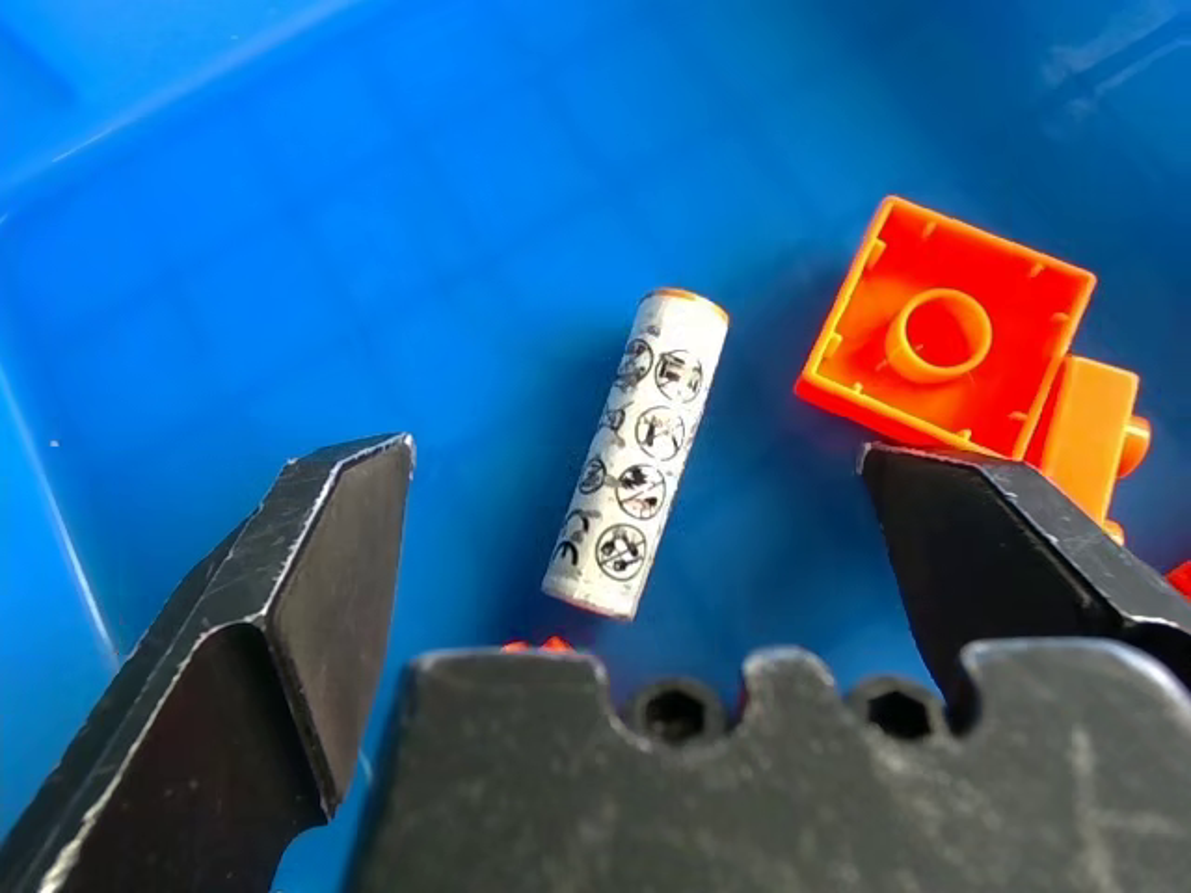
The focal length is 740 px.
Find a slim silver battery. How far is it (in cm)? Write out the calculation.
Location: (602, 559)
Endpoints: (585, 606), (694, 294)
Span in pixels = √((694 − 585)² + (606 − 294)²) = 330 px
Real span ≈ 4.9 cm
Distance = focal length × real span ÷ span in pixels = 740 × 4.9 ÷ 330 = 11.0 cm
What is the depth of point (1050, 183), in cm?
12.5
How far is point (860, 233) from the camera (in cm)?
12.6
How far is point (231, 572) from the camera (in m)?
0.07
